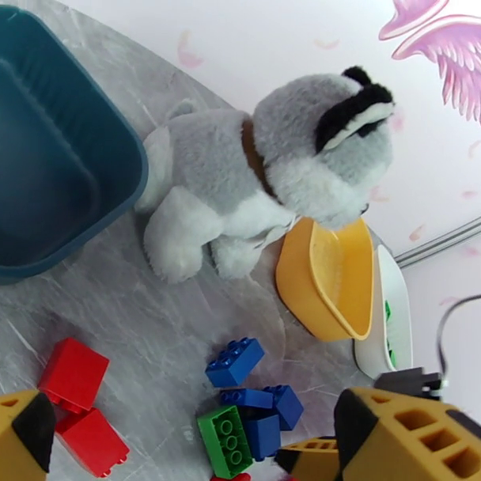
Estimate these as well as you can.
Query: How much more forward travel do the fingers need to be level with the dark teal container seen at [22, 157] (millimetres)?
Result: 191 mm in the pointing direction.
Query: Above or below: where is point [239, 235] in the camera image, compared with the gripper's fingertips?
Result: In the camera image, point [239, 235] is above the gripper's fingertips.
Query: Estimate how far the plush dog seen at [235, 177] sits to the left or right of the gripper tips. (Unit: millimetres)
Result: Estimate: 26 mm right.
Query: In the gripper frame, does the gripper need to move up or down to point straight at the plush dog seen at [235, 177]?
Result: For pointing at the plush dog seen at [235, 177], the required vertical shift in the gripper frame is up.
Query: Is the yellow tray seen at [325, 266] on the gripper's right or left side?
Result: Right.
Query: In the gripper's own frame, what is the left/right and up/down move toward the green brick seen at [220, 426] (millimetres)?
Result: The in-plane displacement from the gripper axis to the green brick seen at [220, 426] amounts to 18 mm right and 161 mm down.
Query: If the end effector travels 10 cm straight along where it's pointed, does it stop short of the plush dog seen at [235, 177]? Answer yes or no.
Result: Yes.
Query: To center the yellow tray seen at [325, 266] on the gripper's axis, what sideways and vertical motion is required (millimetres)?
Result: It's 201 mm right and 166 mm down in the gripper's frame.
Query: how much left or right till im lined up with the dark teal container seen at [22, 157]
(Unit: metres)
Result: From here, 0.146 m left.
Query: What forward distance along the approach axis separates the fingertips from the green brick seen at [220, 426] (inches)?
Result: The green brick seen at [220, 426]: 3.7 in.
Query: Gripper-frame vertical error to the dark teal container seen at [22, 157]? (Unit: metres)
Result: The gripper should go 0.040 m up.
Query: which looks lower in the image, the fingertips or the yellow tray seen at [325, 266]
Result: The fingertips are lower in the image.
